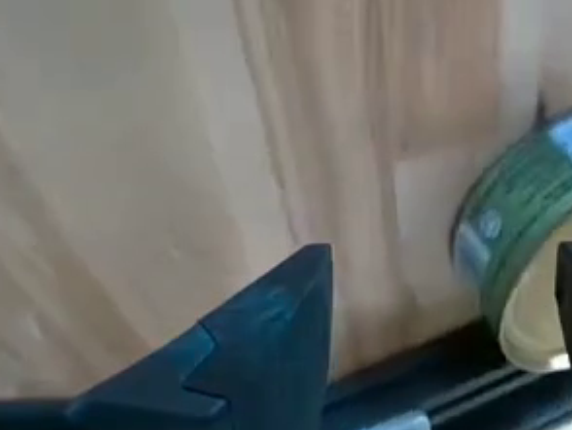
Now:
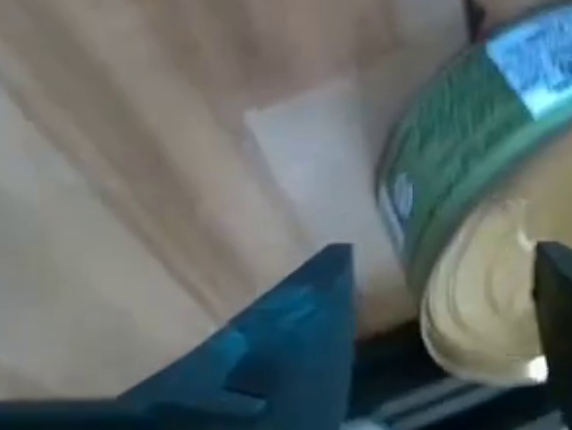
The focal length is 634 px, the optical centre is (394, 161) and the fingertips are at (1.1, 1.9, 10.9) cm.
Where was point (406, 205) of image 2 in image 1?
[493, 230]
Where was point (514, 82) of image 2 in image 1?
out of view
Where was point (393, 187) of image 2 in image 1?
[479, 219]
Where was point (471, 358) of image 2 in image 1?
[528, 346]
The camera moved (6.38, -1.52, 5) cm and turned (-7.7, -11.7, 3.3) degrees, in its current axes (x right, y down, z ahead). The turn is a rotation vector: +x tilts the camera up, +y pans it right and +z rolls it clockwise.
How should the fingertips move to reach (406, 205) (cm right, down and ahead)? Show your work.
Same point in image 1: (493, 230)
Lens distortion: small
With the camera's turn undone = (493, 230) rotated by (7.7, 11.7, -3.3) degrees = (633, 136)
Shift in x = 633 - 406 = 227 px
Pixels from centre = 633 - 394 = 239 px
Depth = (focal length × move right - pixels from centre × move ahead) / shift = (634 × 6.38 - 239 × 5) / 227 = (4044.92 - 1195) / 227 = 2849.92 / 227 = 12.6 cm
Right of the camera = (x - centre x) × depth / focal length = (406 - 394) × 12.6 / 634 = 0.2 cm
Down from the camera = (y - centre y) × depth / focal length = (205 - 161) × 12.6 / 634 = 0.9 cm
From the fingertips = (right, down, depth) - fingertips = (0.2, 0.9, 12.6) - (1.1, 1.9, 10.9) = (-0.9, -1.0, 1.7) cm
Would closing now pinch that exact spot? no
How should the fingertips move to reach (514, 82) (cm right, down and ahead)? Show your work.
Same point in image 1: out of view, so can't triangulate
Estimated depth ≈ 11.4 cm
Right of the camera = (x - centre x) × depth / focal length = (514 - 394) × 11.4 / 634 = 2.2 cm
Down from the camera = (y - centre y) × depth / focal length = (82 - 161) × 11.4 / 634 = -1.4 cm
From the fingertips = (right, down, depth) - fingertips = (2.2, -1.4, 11.4) - (1.1, 1.9, 10.9) = (1.1, -3.3, 0.5) cm
Would closing now pinch that exact spot? no
